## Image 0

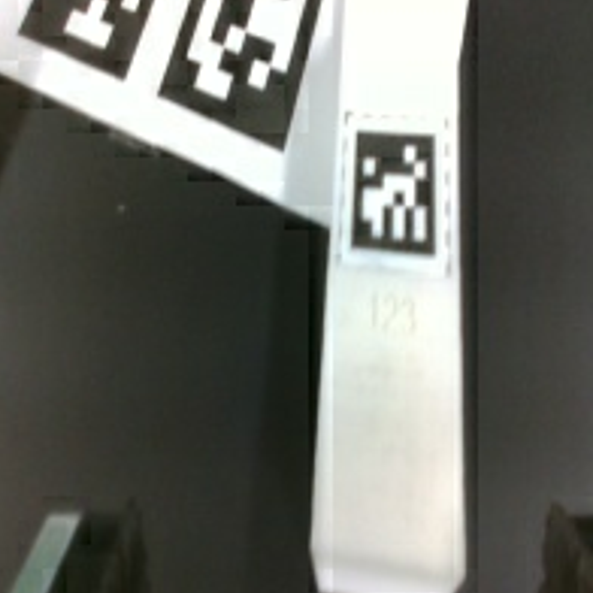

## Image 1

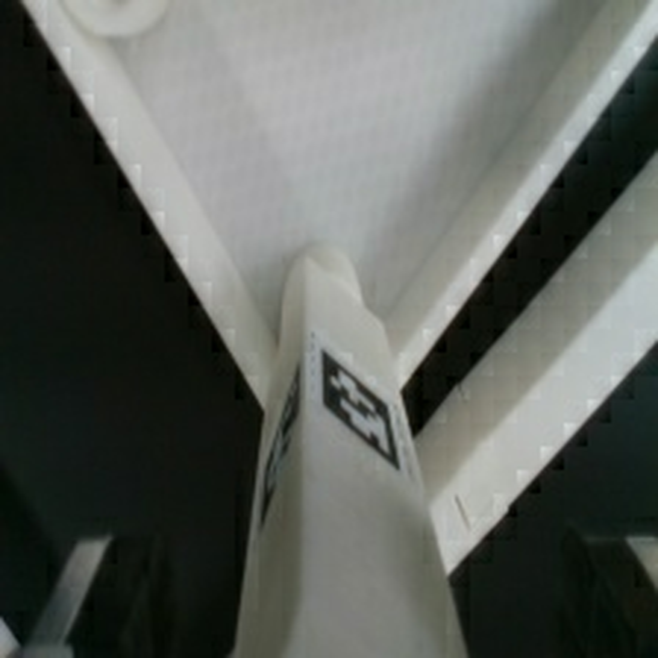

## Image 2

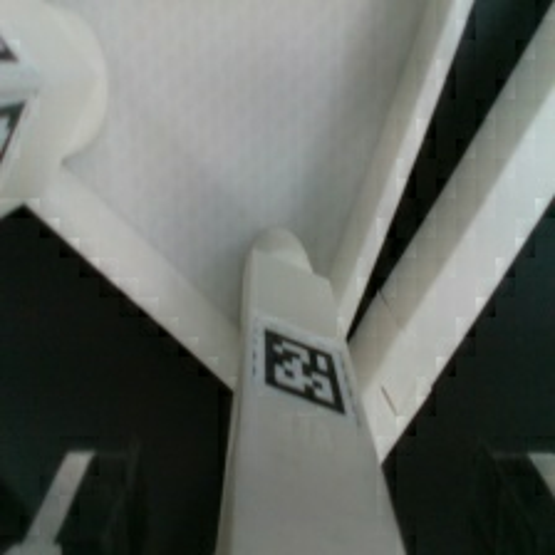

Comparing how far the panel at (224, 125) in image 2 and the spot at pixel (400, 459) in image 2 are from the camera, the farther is the spot at pixel (400, 459) in image 2.
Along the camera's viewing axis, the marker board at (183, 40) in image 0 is 7.0 inches out.
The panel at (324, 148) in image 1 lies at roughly 7.0 inches from the camera.
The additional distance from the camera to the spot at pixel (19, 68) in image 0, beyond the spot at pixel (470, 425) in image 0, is 2.0 inches.
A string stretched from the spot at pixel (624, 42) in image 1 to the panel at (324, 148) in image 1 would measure 4.1 inches.
